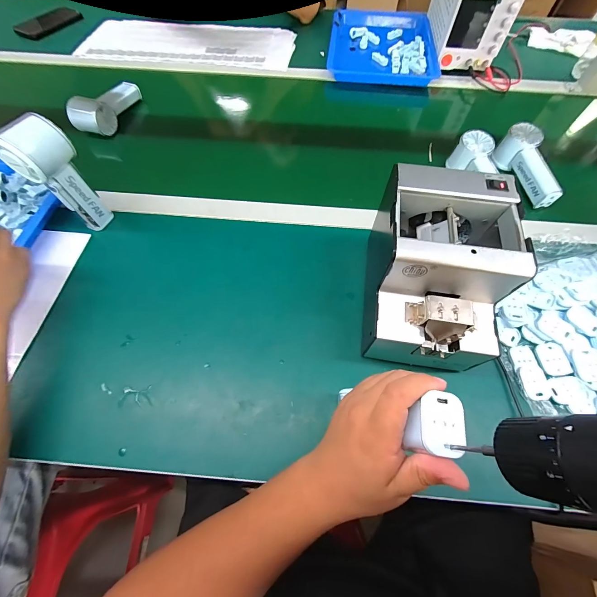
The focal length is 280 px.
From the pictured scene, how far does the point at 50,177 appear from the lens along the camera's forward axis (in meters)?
0.365

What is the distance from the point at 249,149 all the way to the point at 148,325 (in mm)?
902

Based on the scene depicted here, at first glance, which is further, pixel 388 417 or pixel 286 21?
pixel 286 21

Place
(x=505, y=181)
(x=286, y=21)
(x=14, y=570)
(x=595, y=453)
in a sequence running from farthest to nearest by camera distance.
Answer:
(x=286, y=21), (x=14, y=570), (x=505, y=181), (x=595, y=453)

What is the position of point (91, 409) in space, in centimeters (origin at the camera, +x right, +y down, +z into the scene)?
(-23.7, 12.8, 33.2)

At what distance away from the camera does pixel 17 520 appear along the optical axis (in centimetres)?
44.2

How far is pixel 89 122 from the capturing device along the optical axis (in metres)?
0.538

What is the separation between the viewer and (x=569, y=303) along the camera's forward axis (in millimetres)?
367

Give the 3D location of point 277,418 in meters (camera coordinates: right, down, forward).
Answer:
(-0.024, 0.138, 0.325)

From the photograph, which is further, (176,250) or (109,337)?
(176,250)

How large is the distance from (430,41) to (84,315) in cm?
99.2

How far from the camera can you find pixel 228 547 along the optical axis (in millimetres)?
223

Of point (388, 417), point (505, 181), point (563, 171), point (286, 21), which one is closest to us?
point (388, 417)

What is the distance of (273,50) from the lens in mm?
749

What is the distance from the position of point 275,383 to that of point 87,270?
1.063 ft

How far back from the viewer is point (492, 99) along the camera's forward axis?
0.701 metres

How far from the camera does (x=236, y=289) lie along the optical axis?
411mm

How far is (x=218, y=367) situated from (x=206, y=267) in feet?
0.518

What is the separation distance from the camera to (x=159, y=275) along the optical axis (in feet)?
1.390

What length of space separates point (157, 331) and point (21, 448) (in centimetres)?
17.4

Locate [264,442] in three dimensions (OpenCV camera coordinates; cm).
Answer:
(-3.7, 15.9, 31.3)

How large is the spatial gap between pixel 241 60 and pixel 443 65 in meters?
0.495

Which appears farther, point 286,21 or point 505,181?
point 286,21
